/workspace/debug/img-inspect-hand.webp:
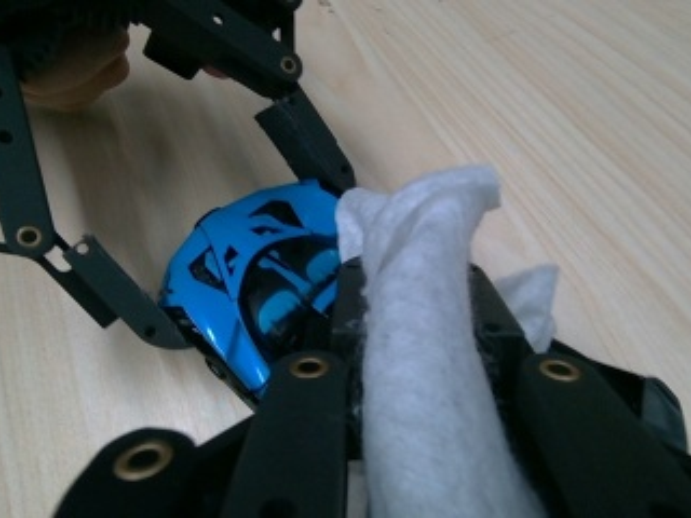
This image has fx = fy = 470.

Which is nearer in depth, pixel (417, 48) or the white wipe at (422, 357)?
the white wipe at (422, 357)
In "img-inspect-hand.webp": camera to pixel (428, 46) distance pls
0.225 m
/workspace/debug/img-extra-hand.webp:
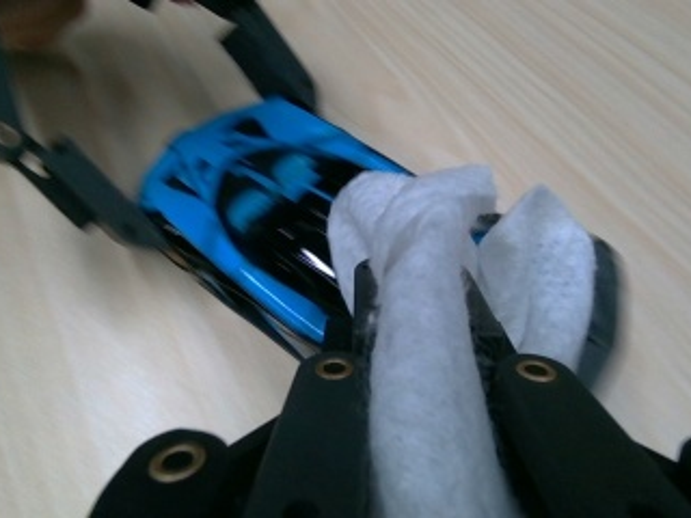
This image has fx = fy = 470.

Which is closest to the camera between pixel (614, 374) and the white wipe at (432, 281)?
the white wipe at (432, 281)
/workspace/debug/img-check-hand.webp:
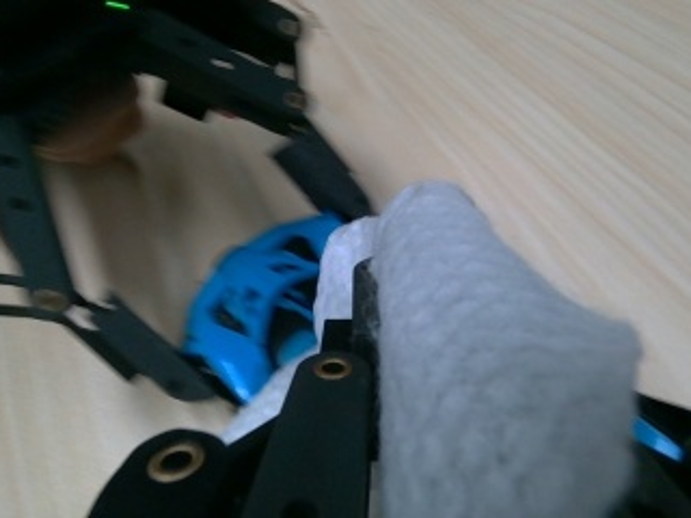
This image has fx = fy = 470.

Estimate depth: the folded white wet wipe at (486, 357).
0.066 m
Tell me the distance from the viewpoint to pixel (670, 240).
0.159 m
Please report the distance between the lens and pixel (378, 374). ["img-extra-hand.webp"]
0.070 m
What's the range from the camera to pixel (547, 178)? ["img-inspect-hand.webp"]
0.180 m
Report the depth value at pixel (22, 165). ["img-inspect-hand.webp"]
0.113 m
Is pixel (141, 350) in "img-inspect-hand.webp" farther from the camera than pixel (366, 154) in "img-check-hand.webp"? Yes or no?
no
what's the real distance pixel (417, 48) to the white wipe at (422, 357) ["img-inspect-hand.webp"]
0.195 m
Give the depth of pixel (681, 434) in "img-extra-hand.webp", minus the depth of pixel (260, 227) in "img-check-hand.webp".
-0.058 m
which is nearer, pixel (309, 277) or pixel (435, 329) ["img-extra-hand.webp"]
pixel (435, 329)
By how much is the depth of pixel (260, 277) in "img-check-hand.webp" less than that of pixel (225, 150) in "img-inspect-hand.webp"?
0.051 m
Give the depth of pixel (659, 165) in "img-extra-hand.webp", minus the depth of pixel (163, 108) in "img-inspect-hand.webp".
-0.035 m
